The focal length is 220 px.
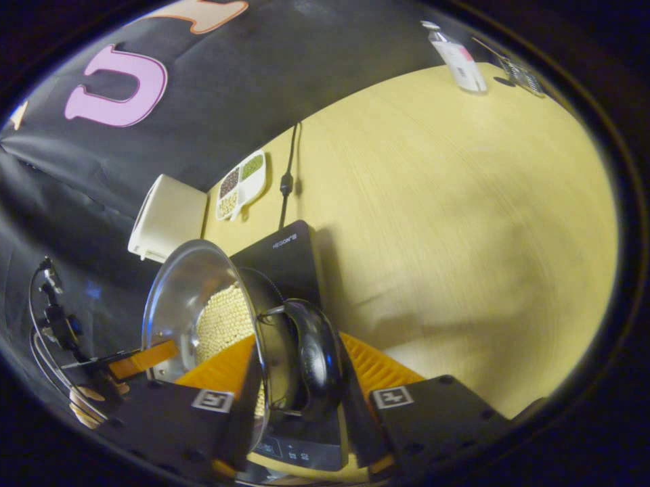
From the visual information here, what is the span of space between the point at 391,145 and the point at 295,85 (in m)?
0.27

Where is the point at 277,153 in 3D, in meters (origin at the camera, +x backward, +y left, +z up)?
(-0.443, 0.099, 0.231)

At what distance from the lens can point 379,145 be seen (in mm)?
299

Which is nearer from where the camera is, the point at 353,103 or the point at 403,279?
the point at 403,279

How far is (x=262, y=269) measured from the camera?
256 mm

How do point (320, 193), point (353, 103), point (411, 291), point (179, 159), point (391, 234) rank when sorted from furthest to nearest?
point (179, 159) > point (353, 103) > point (320, 193) > point (391, 234) > point (411, 291)

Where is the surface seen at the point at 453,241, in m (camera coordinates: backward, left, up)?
(-0.198, -0.135, 0.003)

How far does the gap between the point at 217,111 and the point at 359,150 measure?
33.1 cm

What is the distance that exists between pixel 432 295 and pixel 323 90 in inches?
19.14

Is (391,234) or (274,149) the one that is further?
(274,149)

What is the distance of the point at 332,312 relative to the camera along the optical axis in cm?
24.4

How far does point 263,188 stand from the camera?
0.40 metres

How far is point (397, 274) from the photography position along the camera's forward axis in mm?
221

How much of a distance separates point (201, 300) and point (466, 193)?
1.166 feet

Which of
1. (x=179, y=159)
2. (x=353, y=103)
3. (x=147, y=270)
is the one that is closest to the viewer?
(x=353, y=103)

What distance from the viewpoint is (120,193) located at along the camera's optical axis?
0.44m

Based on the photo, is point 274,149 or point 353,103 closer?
point 353,103

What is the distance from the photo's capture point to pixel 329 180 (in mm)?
326

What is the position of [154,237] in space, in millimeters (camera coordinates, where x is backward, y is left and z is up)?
(-379, 379, 18)

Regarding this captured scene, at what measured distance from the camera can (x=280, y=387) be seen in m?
0.10

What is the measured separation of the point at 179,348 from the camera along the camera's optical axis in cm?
23.0

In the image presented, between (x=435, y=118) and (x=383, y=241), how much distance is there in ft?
0.82

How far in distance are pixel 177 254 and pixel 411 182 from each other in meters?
0.31
